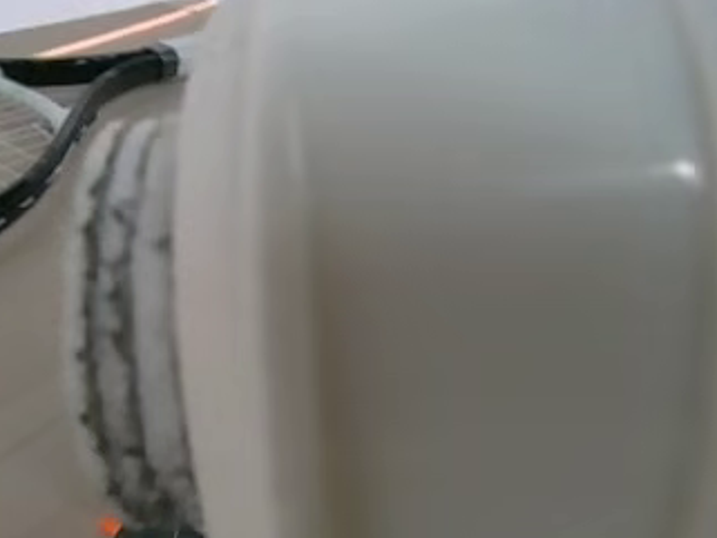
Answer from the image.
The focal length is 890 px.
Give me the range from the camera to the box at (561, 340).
The box at (561, 340) has a depth from the camera of 5.6 cm.
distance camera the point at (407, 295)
The distance between the lens and the point at (407, 295) is 5.6 cm.
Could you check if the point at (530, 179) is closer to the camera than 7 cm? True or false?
True.
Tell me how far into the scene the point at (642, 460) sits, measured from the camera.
The point at (642, 460) lies at roughly 5.7 cm from the camera.
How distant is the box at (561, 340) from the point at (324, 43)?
Measured point to point, the point at (324, 43) and the box at (561, 340) are 2.6 cm apart.
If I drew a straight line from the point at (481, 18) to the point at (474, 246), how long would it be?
The estimated distance from the point at (474, 246) to the point at (481, 18) is 1.8 cm.
